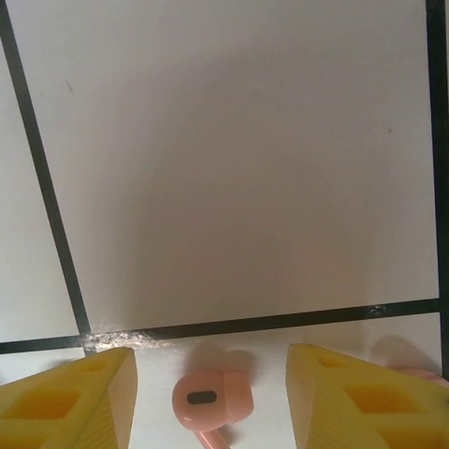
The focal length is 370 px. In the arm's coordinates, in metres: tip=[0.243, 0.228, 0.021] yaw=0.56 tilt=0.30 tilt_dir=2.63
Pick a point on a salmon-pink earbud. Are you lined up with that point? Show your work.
Salmon-pink earbud: pixel (210, 399)
Where the gripper would land: (217, 338)
Error right in the picture: about -0.002 m
Error up in the picture: about -0.012 m
Picture right, in the arm's axes = (cos(yaw), sin(yaw)) = (cos(0.56), sin(0.56)) = (0.847, 0.531)
Picture up, in the arm's axes = (-sin(yaw), cos(yaw)) = (-0.531, 0.847)
Move = error right * picture right + error up * picture up = -0.002 * (0.847, 0.531) + (-0.012) * (-0.531, 0.847) = (0.005, -0.011) m
Goal = tip + move = (0.243, 0.228) + (0.005, -0.011) = (0.248, 0.217) m
Length of the move = sqrt(0.005^2 + (-0.011)^2) = 0.012 m
Lined up (within 0.02 m)? 0.012 < 0.02, so yes
